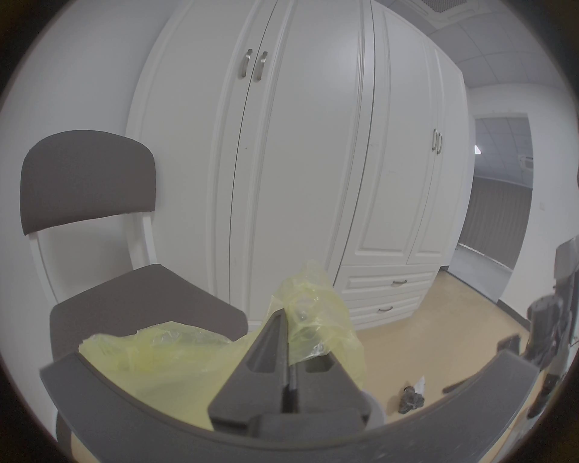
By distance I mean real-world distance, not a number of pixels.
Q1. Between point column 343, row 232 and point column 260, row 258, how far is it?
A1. 29.7 cm or so.

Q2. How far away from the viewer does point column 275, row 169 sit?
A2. Point column 275, row 169 sits about 42.6 cm away.

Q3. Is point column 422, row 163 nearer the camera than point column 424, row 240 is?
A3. yes

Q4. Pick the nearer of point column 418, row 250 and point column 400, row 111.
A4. Point column 400, row 111, I think.

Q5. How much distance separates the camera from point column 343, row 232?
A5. The camera is 52.8 cm from point column 343, row 232.

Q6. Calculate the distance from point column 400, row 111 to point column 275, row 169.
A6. About 53.4 cm apart.

